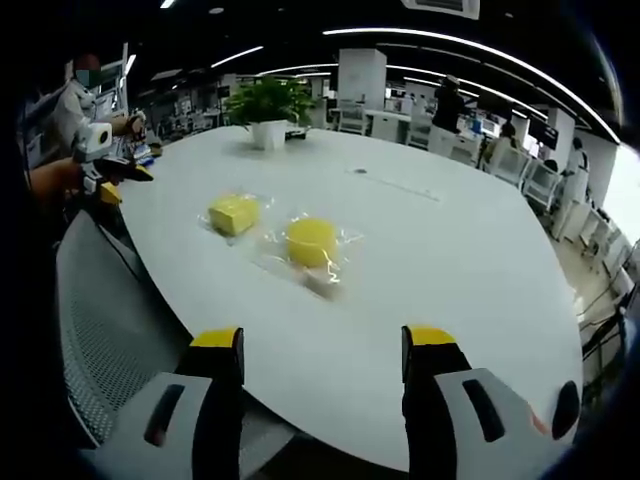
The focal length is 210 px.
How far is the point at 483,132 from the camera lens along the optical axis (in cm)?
215.5

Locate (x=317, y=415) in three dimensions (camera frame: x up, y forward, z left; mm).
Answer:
(-171, 148, 4)

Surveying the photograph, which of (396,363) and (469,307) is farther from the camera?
(469,307)

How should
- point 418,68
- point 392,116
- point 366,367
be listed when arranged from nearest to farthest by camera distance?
point 366,367, point 392,116, point 418,68

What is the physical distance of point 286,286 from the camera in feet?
0.92

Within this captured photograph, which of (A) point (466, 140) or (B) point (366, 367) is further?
(A) point (466, 140)

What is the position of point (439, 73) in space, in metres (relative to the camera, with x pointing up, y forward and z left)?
(4.510, 3.840, -3.257)

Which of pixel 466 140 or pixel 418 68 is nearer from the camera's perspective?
pixel 466 140

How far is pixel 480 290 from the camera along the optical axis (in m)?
0.26

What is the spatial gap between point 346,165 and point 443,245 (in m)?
0.43

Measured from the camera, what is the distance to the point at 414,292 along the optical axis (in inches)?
10.63

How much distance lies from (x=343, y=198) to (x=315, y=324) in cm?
31.6

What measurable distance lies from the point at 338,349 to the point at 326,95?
6.02 m

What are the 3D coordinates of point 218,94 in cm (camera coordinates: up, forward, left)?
(371.1, 412.0, 269.4)

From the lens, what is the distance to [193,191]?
0.52 meters

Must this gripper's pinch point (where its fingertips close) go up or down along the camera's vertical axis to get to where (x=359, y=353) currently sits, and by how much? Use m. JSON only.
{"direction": "down", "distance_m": 0.073}

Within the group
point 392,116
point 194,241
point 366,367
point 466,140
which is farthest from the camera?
point 392,116

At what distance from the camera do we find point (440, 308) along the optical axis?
0.805 ft

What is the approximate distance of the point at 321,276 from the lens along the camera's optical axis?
0.967 ft

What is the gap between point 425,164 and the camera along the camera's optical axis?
2.458 feet

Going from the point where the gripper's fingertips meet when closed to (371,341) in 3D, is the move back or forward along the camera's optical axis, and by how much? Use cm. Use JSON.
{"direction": "forward", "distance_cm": 8.8}

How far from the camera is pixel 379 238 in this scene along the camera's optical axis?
0.36 metres

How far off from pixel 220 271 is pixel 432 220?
0.42 m

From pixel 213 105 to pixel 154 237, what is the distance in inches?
239.44

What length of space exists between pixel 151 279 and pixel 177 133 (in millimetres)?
5988

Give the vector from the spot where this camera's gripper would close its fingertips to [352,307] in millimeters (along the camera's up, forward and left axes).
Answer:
(-34, 127, -28)

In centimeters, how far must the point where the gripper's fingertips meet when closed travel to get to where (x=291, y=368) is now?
11.2
